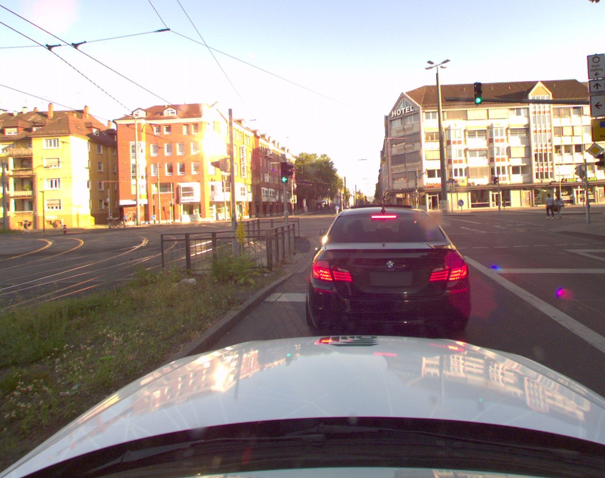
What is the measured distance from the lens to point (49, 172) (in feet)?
200

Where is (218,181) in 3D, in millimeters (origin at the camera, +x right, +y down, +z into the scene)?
(-13757, -9715, 61017)

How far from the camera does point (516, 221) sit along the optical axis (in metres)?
20.8

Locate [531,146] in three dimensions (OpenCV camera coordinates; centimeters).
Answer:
(3614, -1421, 5092)

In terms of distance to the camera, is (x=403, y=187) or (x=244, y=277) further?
(x=403, y=187)

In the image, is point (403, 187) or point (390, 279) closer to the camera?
point (390, 279)

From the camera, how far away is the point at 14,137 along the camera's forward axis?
6404cm

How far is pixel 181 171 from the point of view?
66.8 m

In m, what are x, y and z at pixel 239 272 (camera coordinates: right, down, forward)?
(-1.21, 0.62, 7.33)

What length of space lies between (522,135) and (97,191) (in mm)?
73325

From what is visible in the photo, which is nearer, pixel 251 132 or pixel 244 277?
pixel 244 277

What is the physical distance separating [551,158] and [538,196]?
6.66 meters

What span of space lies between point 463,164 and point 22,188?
7257 cm

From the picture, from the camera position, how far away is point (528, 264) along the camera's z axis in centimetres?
772

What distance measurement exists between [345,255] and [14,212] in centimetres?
7457

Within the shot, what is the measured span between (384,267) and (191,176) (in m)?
60.1

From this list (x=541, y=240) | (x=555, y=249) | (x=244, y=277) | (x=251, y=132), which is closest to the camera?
(x=244, y=277)

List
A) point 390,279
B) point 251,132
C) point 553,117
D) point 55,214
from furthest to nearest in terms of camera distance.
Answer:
1. point 251,132
2. point 55,214
3. point 553,117
4. point 390,279

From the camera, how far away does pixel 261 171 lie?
253 ft

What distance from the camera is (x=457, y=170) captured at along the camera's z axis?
53.4m

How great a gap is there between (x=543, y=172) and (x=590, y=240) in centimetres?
5105

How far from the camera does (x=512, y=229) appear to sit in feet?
54.5

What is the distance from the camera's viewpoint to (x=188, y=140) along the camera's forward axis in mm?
59142
